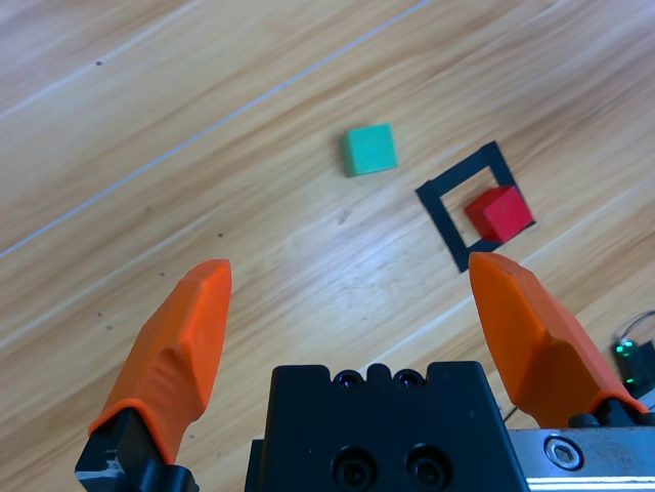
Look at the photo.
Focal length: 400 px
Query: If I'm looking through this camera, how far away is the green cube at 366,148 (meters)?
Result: 0.360 m.
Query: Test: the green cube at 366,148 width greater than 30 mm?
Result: Yes.
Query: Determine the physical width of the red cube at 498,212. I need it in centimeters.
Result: 5.1 cm.
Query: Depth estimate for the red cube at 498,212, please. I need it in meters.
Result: 0.385 m.
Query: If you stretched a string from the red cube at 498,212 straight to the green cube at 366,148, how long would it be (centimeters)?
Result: 14.3 cm.
